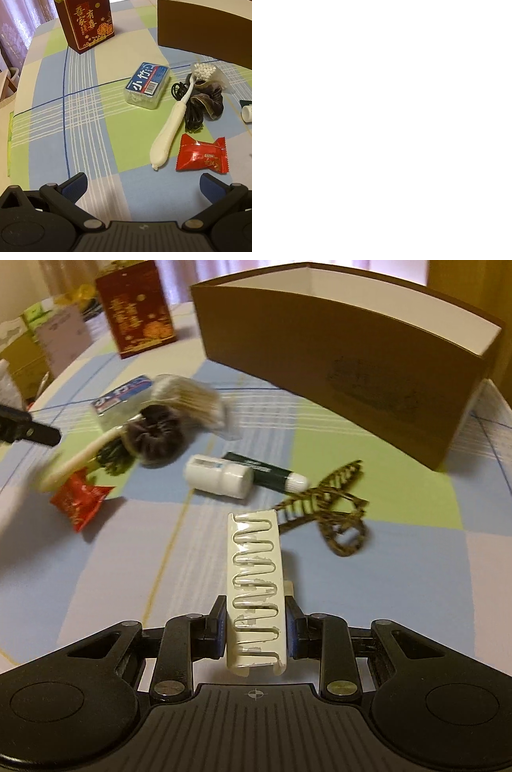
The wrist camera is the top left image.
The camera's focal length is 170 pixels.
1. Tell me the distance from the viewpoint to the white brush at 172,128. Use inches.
9.1
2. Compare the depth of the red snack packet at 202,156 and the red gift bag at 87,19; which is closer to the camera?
red snack packet
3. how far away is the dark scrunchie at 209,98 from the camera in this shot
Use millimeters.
233
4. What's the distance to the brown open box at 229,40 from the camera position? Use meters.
0.273
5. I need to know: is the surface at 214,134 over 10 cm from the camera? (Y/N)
Y
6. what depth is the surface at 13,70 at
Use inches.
52.5
